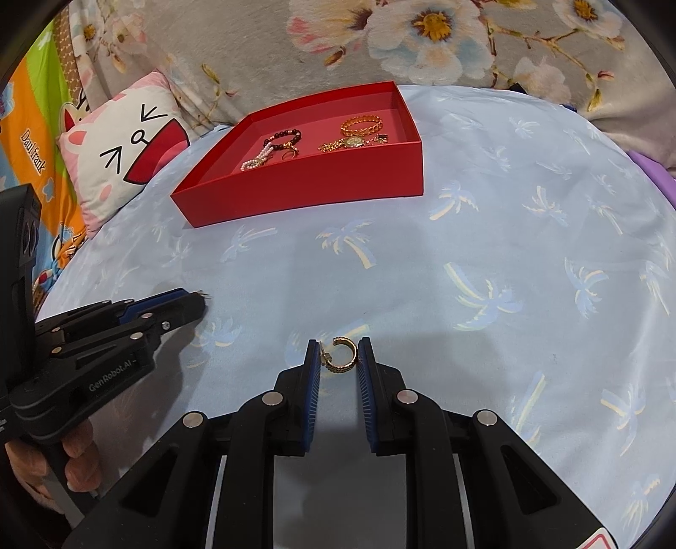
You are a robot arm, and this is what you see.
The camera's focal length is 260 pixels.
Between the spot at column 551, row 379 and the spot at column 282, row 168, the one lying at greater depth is the spot at column 282, row 168.
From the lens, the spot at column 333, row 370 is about 0.124 m away.
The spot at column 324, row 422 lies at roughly 0.110 m from the camera.
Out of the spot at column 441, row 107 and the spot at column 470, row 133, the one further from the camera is the spot at column 441, row 107.
